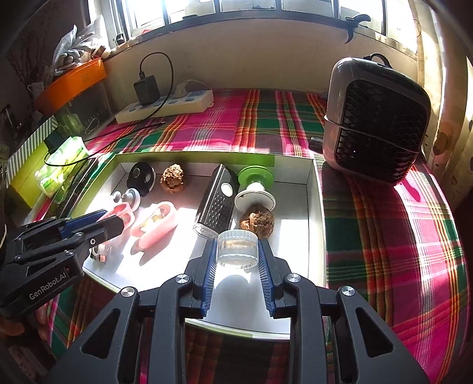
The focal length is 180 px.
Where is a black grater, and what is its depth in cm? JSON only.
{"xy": [217, 204], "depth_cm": 14.6}
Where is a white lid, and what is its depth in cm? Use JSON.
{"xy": [236, 247], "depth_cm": 10.6}
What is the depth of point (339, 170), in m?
0.183
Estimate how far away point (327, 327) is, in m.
0.091
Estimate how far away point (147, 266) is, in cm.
13.9
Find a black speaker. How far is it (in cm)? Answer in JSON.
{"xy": [375, 127], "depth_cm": 12.4}
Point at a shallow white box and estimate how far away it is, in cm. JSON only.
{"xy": [315, 207], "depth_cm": 13.9}
